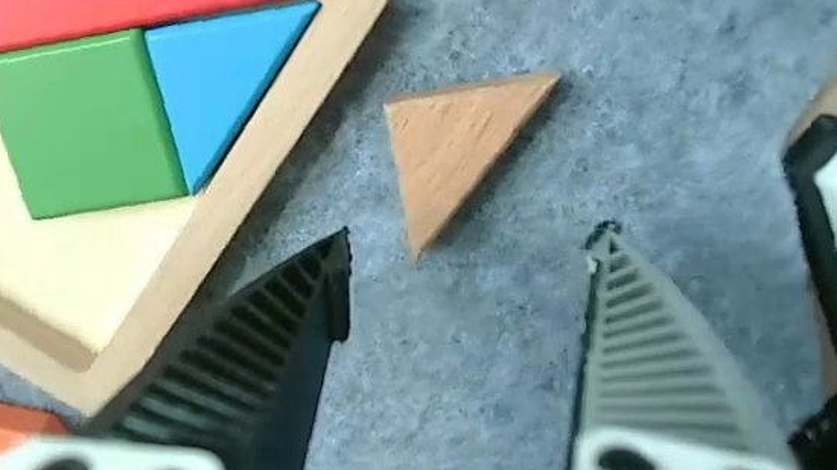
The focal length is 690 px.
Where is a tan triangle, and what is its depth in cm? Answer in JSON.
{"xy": [463, 142], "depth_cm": 13.6}
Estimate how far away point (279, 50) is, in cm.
13.0
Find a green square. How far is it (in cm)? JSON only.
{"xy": [85, 123], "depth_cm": 13.6}
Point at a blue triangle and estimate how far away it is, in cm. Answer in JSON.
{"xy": [224, 78], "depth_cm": 13.2}
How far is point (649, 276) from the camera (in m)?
0.107
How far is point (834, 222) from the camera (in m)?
0.140
